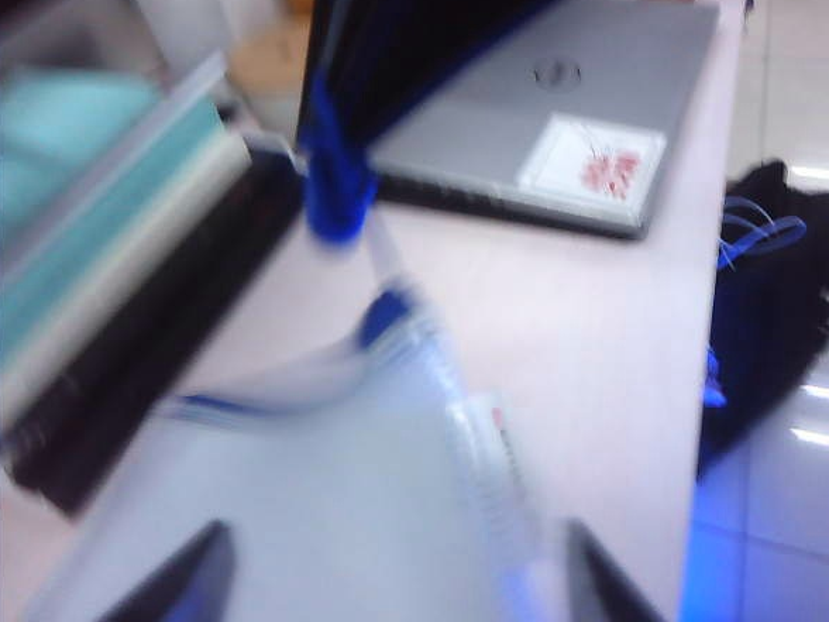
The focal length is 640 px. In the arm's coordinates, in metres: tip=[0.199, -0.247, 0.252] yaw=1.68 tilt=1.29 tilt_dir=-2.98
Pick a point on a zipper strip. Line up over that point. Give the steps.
Zipper strip: at (382, 318)
Going straight down, the gripper lands: below the picture
Error right in the picture: about -0.085 m
Error up in the picture: about 0.249 m
Picture right, in the arm's axes = (cos(yaw), sin(yaw)) = (cos(1.68), sin(1.68)) = (-0.109, 0.994)
Picture up, in the arm's axes = (-sin(yaw), cos(yaw)) = (-0.994, -0.109)
Move = error right * picture right + error up * picture up = -0.085 * (-0.109, 0.994) + 0.249 * (-0.994, -0.109) = (-0.238, -0.112) m
Target = tip + move = (0.199, -0.247) + (-0.238, -0.112) = (-0.039, -0.359) m
Length of the move = sqrt((-0.238)^2 + (-0.112)^2) = 0.263 m
Lined up to begin with (within 0.02 m)? 0.263 >= 0.02, so no
